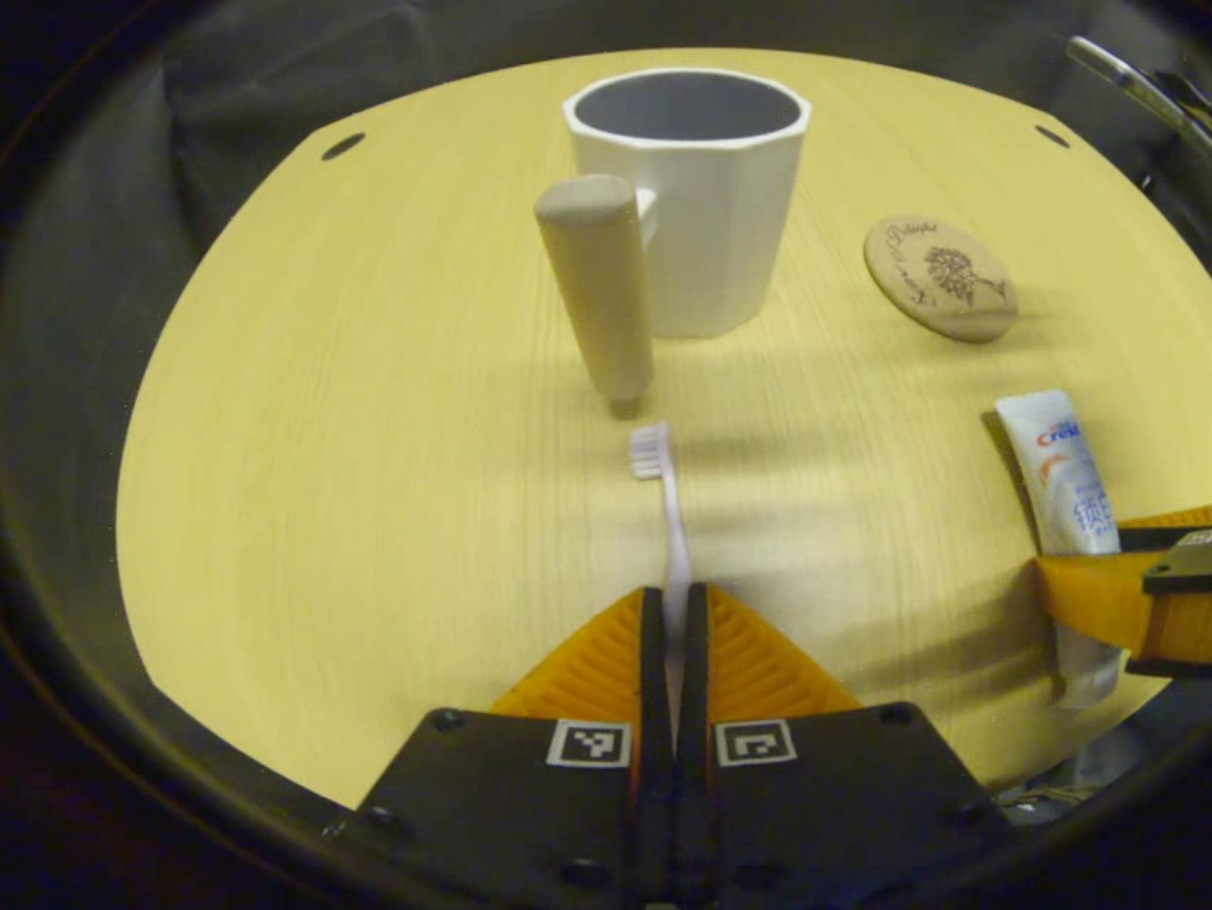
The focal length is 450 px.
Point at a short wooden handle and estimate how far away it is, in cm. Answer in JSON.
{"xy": [587, 206], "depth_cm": 8.9}
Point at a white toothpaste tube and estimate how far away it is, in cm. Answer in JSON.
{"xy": [1044, 435], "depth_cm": 14.8}
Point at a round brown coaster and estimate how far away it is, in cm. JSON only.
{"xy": [942, 277], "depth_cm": 20.5}
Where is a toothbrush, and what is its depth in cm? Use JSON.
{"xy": [651, 459], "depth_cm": 17.4}
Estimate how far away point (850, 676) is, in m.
0.131
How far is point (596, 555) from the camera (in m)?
0.160
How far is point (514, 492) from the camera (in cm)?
17.2
